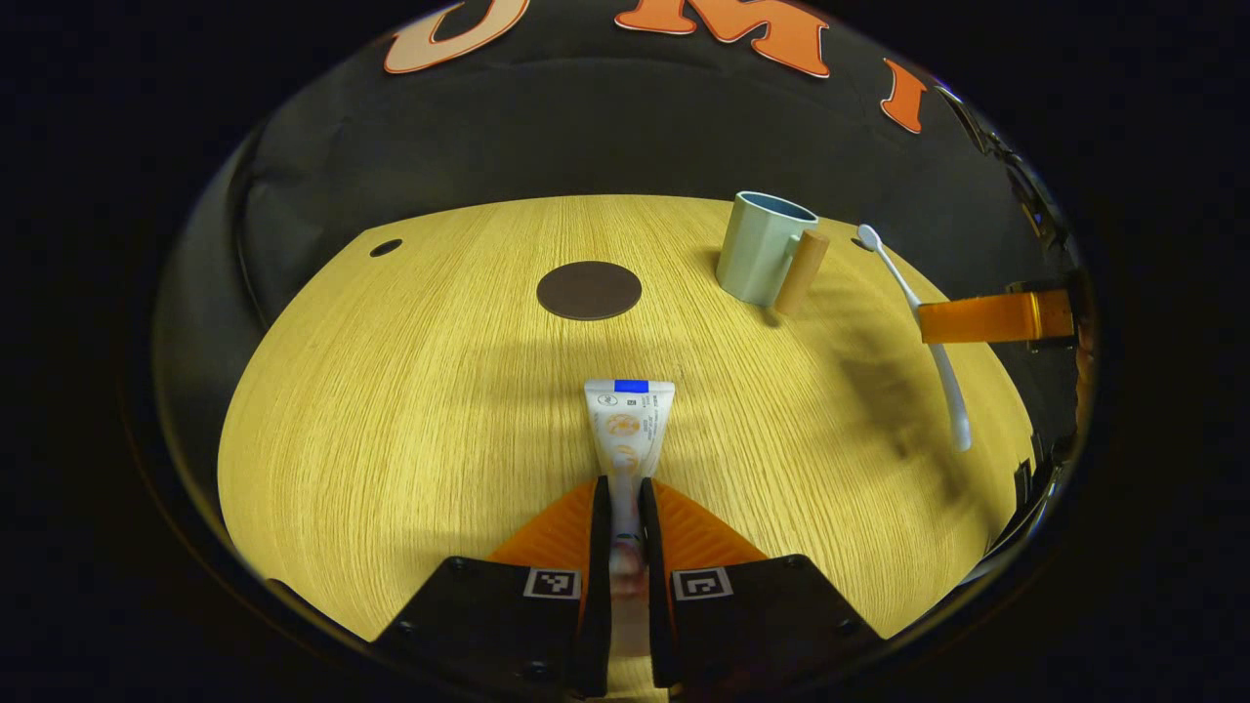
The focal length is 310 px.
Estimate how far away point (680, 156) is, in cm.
41.1
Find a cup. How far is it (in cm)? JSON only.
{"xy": [762, 249], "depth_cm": 22.2}
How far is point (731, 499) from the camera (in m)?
0.153
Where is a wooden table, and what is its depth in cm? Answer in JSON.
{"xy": [392, 410], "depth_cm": 17.6}
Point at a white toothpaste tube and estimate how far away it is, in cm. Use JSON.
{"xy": [628, 420], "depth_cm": 15.3}
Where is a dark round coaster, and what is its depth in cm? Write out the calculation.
Position in the image: (589, 289)
Edge pixels: (536, 290), (641, 290)
Span in pixels = 641 - 536 = 105 px
Real span ≈ 9.4 cm
Depth = focal length · real span / span in pixels = 310 · 9.4 / 105 = 27.8 cm
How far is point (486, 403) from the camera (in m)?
0.187
